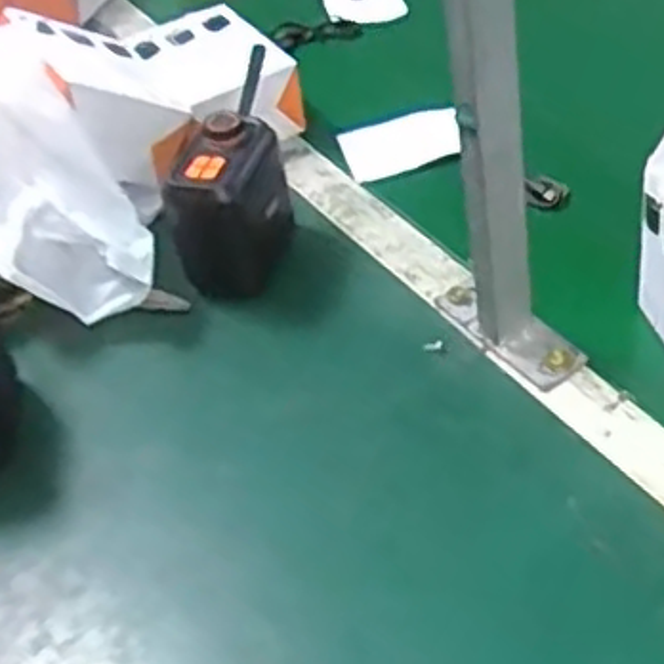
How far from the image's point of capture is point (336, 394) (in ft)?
2.191

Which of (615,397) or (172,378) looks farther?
(172,378)

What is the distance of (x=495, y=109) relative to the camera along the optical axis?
55.6 cm

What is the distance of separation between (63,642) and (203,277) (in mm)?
251

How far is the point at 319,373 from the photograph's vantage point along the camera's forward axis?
2.248ft

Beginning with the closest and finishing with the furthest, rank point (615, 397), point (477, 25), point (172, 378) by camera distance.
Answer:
point (477, 25)
point (615, 397)
point (172, 378)

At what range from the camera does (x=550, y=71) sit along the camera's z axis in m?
0.984

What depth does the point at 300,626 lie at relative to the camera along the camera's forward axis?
55.7cm

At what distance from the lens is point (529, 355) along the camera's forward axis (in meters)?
0.650

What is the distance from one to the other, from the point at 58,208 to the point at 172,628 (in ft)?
0.930

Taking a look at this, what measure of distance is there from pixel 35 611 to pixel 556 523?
0.274 meters

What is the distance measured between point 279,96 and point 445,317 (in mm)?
241

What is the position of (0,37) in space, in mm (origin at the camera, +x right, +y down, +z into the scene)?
(-205, -186, 719)

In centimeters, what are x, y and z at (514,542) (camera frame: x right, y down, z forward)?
(9.8, 11.3, 57.1)

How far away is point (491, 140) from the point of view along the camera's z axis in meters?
0.566

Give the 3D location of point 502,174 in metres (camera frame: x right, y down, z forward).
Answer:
(0.093, -0.086, 0.581)

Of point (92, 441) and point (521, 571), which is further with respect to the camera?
point (92, 441)

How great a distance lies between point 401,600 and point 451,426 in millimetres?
118

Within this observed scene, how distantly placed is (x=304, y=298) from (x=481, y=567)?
0.240m

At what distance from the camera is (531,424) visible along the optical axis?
24.38 inches

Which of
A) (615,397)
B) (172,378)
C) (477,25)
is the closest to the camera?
(477,25)

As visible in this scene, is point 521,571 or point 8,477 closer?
point 521,571

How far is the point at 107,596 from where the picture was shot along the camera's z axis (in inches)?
22.94
